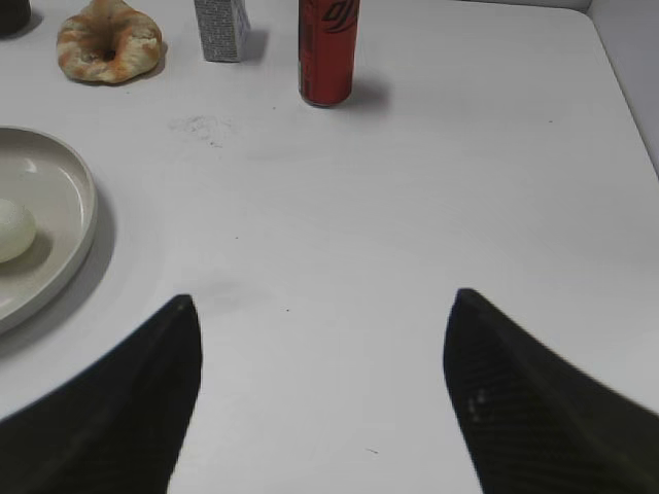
Input: Should the TCP slide left or right to align with the plate at column 71, row 196?
Output: left
Input: Along the gripper's pointing direction, would the plate at column 71, row 196 lie beyond a 15 centimetres advance?
Output: yes
Input: Exercise: find the lateral displacement from the fingertips to the egg at column 13, row 228. A rough figure will do.
Output: left by 23 centimetres
Input: how far ahead of the gripper tips is the egg at column 13, row 228 along its axis
A rough figure will do.
Output: 25 centimetres
